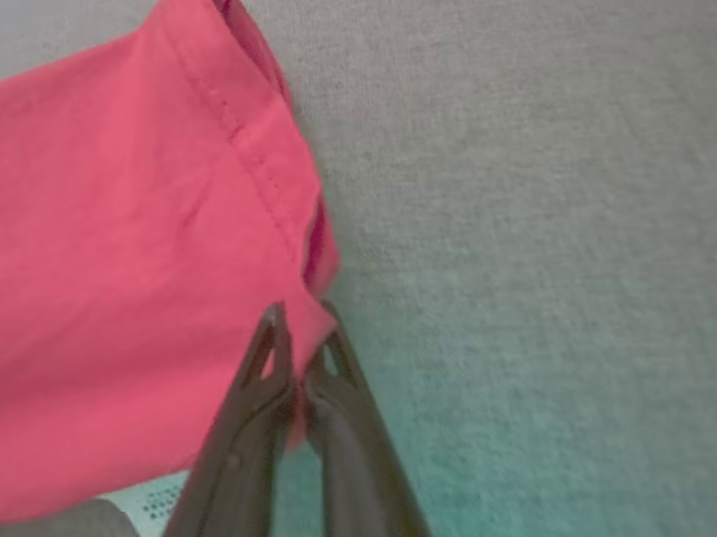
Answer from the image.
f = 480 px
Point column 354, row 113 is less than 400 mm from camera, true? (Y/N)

Y

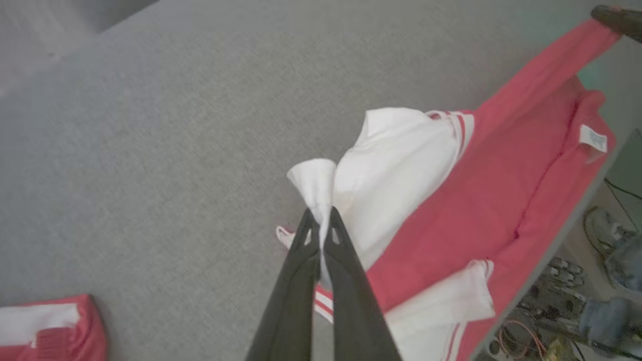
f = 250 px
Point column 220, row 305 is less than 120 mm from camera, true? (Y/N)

N

